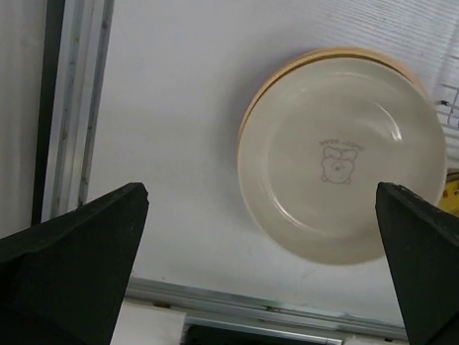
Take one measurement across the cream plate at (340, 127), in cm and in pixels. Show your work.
Real span ≈ 20.5 cm
Edge pixels: (263, 229), (413, 89)
Span in the image = √((413 - 263)² + (229 - 89)²) = 205 px
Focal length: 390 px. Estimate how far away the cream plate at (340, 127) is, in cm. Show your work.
Depth = focal length · real span / span in the image = 390 · 20.5 / 205 = 39.0 cm
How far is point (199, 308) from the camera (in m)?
0.473
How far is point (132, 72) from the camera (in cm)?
39.1
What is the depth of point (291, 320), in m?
0.486
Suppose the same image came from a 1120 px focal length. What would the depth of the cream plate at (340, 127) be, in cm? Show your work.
Depth = focal length · real span / span in the image = 1120 · 20.5 / 205 = 112.0 cm
